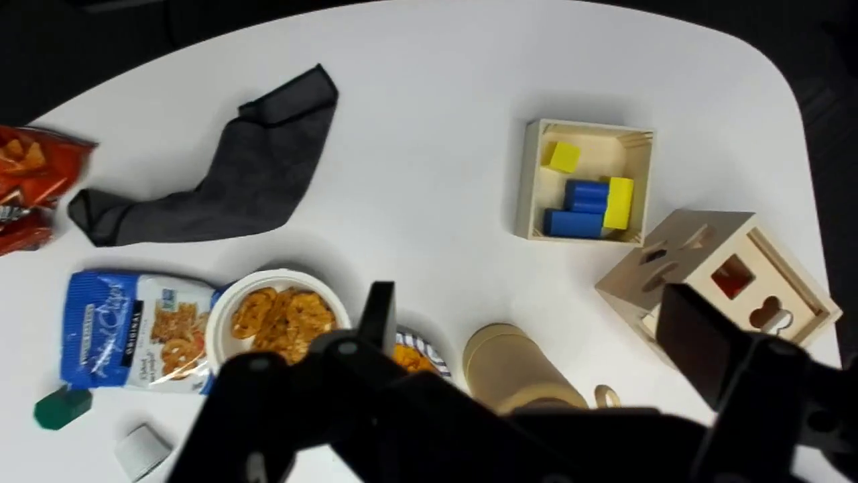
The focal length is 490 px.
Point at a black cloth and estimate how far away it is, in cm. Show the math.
Position in the image: (261, 162)
Opposite edges: (108, 246), (329, 129)
Size in the image = √((329 - 108)² + (246 - 129)²) = 250 px
Physical size ≈ 26.1 cm
Depth = focal length · physical size / size in the image = 490 · 26.1 / 250 = 51.2 cm
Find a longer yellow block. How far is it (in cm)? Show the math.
Position in the image: (618, 204)
Opposite edges: (615, 230), (621, 178)
Size in the image = √((621 - 615)² + (230 - 178)²) = 52 px
Physical size ≈ 6.0 cm
Depth = focal length · physical size / size in the image = 490 · 6.0 / 52 = 56.5 cm
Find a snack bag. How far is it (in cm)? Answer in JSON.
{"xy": [141, 328], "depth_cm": 57.1}
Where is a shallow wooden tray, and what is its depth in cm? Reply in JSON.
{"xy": [527, 184], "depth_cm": 56.8}
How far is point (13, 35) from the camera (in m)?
1.242
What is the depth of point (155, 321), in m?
0.574
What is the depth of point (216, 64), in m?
0.567
